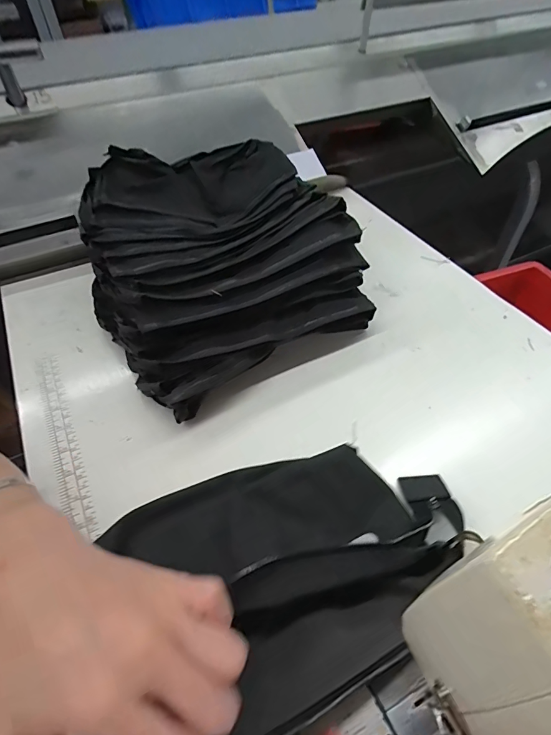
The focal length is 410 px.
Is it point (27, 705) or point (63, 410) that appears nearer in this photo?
point (27, 705)

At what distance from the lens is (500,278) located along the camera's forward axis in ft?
3.492

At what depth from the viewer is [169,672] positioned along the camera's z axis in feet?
0.555

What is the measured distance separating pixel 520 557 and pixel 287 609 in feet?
0.575

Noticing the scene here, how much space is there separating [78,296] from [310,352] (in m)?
0.298

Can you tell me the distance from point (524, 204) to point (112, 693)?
4.507 ft

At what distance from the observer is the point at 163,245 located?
1.419 ft

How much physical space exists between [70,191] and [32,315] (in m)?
0.312

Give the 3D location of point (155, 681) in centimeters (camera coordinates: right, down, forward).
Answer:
(-4.8, 12.6, 16.6)

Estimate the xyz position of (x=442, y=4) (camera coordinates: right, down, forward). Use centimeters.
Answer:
(42.0, -91.3, 103.9)

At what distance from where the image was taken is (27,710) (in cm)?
15.7

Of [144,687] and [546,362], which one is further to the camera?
[546,362]

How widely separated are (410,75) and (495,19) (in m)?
0.485

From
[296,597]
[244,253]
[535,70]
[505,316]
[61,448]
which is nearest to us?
[296,597]

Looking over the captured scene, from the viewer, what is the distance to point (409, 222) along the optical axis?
1623mm

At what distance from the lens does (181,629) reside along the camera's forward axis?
18.0 centimetres

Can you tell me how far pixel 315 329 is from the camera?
42.1 centimetres

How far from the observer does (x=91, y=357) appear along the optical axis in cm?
44.7

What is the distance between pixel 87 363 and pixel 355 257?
0.305 meters

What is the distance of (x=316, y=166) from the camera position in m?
0.833

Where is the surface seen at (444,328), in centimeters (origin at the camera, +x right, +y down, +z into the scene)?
(19.1, -4.4, 46.8)

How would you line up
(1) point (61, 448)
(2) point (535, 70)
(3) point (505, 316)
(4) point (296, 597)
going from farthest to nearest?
(2) point (535, 70) → (3) point (505, 316) → (1) point (61, 448) → (4) point (296, 597)

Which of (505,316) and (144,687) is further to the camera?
(505,316)
